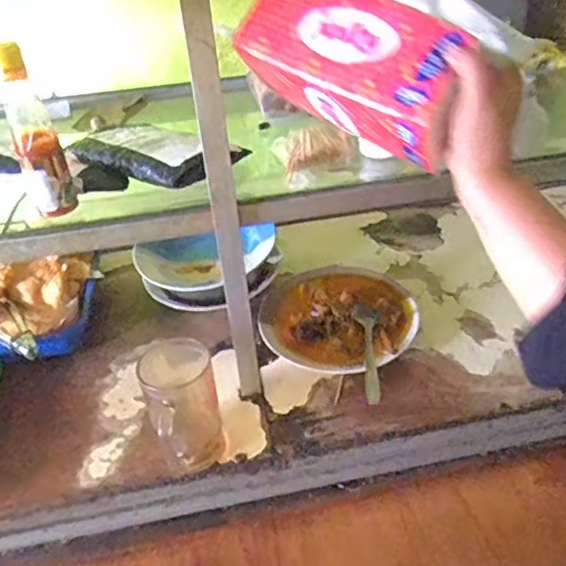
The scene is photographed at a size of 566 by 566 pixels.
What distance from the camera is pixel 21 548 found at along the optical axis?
0.618 m

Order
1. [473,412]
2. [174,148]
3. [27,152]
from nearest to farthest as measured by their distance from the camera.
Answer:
[27,152]
[174,148]
[473,412]

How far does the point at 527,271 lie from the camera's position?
43.2cm

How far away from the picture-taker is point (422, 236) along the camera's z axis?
0.938 metres

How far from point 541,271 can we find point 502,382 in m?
0.298

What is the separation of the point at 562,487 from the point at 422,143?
409 mm

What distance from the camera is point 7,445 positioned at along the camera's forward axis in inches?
26.73

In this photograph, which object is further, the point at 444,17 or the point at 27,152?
the point at 27,152

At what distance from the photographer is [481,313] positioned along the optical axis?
2.570 feet

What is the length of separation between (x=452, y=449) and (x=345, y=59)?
0.440 m

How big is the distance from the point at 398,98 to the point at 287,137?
0.259 metres

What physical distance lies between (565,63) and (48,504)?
2.805 feet

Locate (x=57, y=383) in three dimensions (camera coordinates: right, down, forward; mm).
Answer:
(-285, 126, 750)

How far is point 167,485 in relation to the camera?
62.1 cm

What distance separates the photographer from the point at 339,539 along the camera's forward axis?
0.609 metres

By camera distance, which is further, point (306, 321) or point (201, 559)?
point (306, 321)

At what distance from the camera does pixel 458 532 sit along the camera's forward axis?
0.601 meters

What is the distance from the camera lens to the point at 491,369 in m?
0.700

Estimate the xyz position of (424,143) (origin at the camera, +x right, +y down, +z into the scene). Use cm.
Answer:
(10.7, -10.5, 42.6)

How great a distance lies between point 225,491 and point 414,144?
16.22 inches

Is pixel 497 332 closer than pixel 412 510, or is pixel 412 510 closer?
pixel 412 510

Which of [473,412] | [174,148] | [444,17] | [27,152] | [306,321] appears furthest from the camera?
[306,321]

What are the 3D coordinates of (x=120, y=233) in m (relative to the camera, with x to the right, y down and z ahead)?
(-0.158, -0.049, 0.563)
